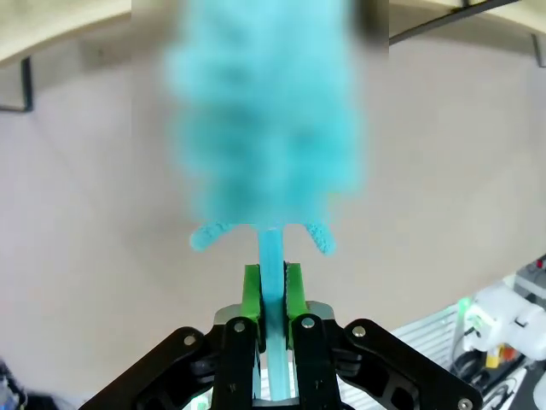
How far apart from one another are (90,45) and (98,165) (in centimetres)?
13.2

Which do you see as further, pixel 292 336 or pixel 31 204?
pixel 31 204

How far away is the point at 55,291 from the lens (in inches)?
12.09

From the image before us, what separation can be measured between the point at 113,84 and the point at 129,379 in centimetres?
29.2

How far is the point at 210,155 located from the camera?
9.8 cm

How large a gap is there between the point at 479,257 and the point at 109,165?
553 mm

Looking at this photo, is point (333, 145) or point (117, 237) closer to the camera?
point (333, 145)

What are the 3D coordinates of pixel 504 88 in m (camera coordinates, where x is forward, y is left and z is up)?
(0.375, -0.373, 0.196)

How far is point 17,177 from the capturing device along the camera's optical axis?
0.266 metres

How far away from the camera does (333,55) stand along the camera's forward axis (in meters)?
0.101

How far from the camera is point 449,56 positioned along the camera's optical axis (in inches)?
13.48

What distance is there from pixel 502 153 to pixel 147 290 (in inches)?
21.73

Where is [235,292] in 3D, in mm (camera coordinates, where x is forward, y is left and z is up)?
(356, 47, -98)

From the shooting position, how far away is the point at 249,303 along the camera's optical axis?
0.119m

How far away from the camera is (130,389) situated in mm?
75

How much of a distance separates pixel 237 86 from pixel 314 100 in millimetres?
26

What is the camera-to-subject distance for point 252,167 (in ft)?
0.328

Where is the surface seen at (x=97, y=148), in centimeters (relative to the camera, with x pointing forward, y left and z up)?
(28.4, 18.5, 6.4)

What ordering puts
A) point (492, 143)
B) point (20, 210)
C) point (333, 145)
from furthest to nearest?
point (492, 143) → point (20, 210) → point (333, 145)

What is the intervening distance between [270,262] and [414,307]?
39.4 centimetres

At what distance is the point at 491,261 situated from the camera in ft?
1.471

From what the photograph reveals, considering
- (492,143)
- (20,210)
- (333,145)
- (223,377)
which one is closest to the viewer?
(223,377)

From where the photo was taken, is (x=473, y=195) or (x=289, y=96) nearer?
(x=289, y=96)
